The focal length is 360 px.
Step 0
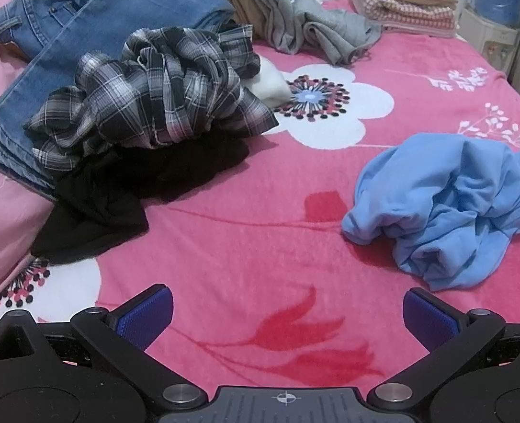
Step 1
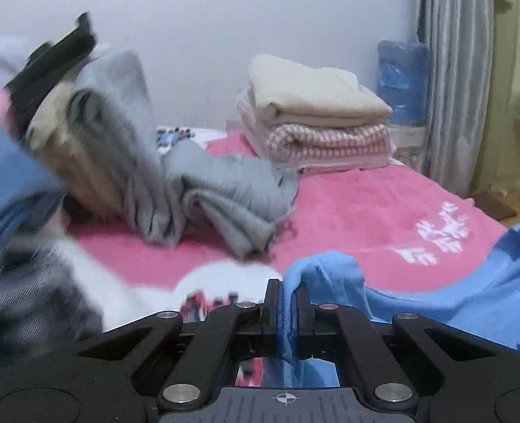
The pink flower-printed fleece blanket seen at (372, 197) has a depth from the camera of 495 millimeters.
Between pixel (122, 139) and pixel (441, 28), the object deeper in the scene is pixel (441, 28).
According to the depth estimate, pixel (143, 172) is 376 millimeters from the camera.
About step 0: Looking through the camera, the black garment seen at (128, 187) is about 355 millimeters away.
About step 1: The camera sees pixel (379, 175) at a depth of 566 millimeters.
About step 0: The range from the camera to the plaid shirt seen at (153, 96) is 313 millimeters.
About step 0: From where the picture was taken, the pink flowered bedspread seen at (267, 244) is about 348 millimeters away.
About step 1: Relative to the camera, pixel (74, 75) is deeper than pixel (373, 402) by 295 millimeters.
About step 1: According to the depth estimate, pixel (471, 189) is 1632 millimeters from the camera.
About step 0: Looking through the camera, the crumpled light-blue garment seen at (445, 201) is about 305 millimeters away.
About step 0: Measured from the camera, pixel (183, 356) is 276 millimeters away.
